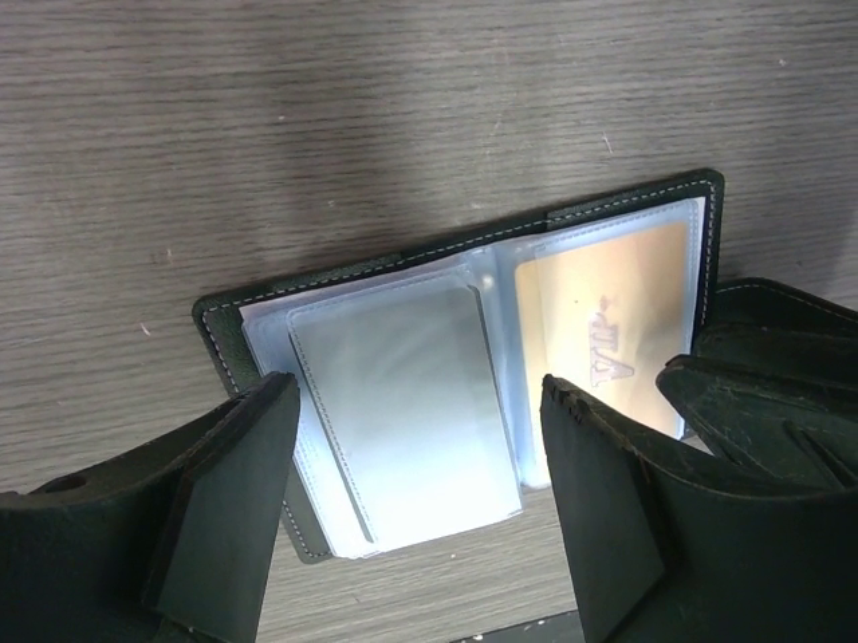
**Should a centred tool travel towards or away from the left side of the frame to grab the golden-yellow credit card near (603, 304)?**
away from

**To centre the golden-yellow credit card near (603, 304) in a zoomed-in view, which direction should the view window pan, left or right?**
right

